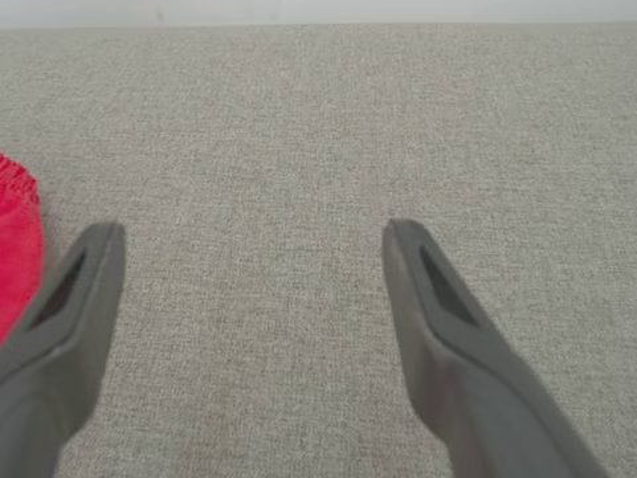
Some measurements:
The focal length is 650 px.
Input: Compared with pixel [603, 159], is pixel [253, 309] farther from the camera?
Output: No
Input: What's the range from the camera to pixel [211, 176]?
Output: About 268mm
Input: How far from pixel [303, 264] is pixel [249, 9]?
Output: About 364mm
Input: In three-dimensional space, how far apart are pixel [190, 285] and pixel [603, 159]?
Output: About 177mm
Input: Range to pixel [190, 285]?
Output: About 228mm
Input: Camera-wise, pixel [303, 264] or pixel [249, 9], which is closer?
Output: Pixel [303, 264]
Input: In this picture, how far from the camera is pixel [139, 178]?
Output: About 267mm
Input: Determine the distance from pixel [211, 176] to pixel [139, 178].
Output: About 30mm
